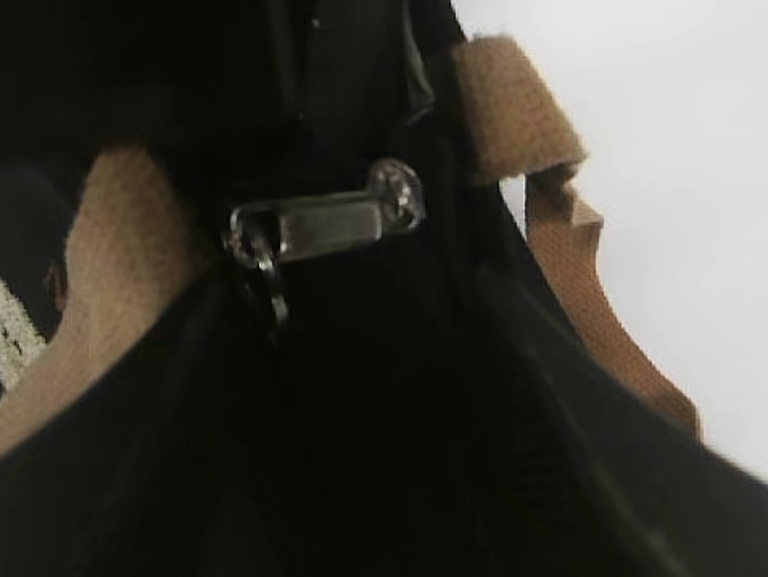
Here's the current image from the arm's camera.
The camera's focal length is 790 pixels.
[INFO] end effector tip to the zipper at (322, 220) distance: 25 mm
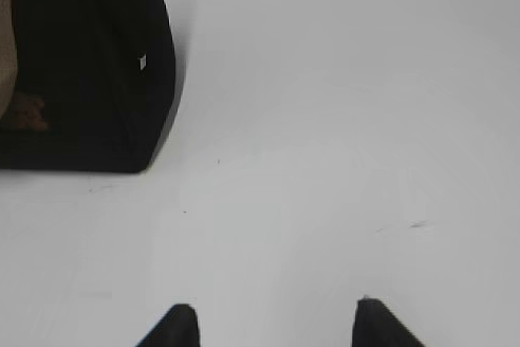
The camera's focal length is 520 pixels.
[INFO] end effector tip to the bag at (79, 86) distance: 310 mm
